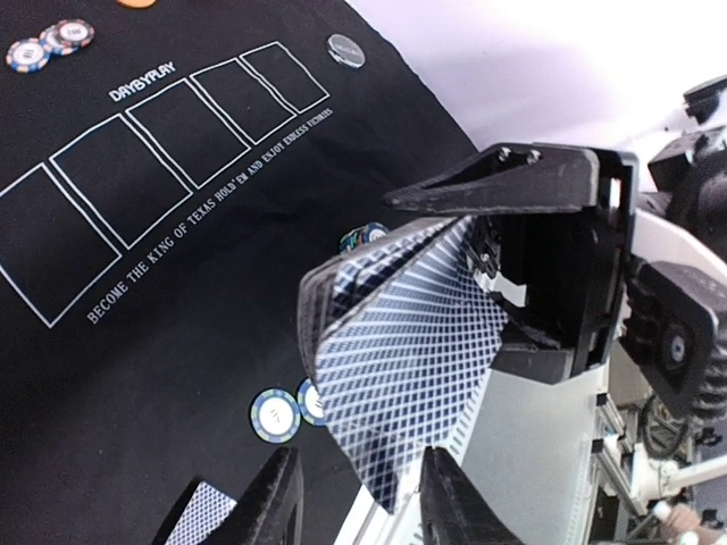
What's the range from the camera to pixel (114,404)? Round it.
Its depth is about 19 cm.

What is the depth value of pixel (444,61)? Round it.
Estimated at 63 cm.

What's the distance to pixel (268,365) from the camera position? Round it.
Close to 27 cm.

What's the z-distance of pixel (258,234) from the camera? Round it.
The camera is 31 cm from pixel (258,234).

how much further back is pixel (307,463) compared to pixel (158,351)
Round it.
4 cm, approximately.

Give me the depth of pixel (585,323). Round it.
Around 14 cm.

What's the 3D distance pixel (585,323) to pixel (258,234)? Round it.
Around 25 cm.

